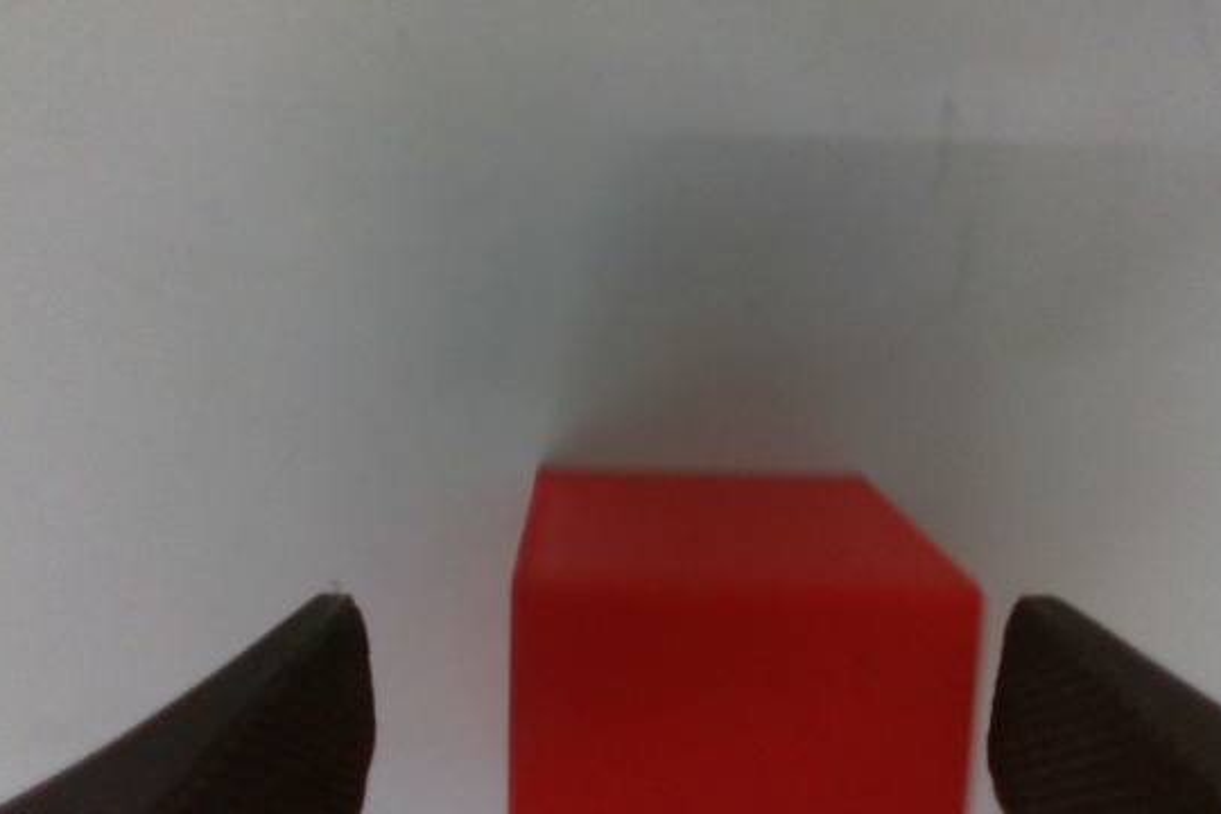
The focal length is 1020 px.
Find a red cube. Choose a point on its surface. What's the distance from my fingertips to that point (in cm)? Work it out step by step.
Where the fingertips would meet: at (674, 688), depth ≈ 11.9 cm
Red cube: at (740, 634), depth ≈ 10.6 cm
Ahead = object depth − fingertip depth = 10.6 − 11.9 = -1.3 cm
Right of the fingertips ≈ 0.6 cm
Down from the fingertips ≈ -0.9 cm
Distance = √(ahead² + right² + down²) = √((-1.3)² + 0.6² + (-0.9)²) = 1.7 cm
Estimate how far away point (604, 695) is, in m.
0.11
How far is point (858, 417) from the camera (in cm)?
14.8
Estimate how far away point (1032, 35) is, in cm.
14.2
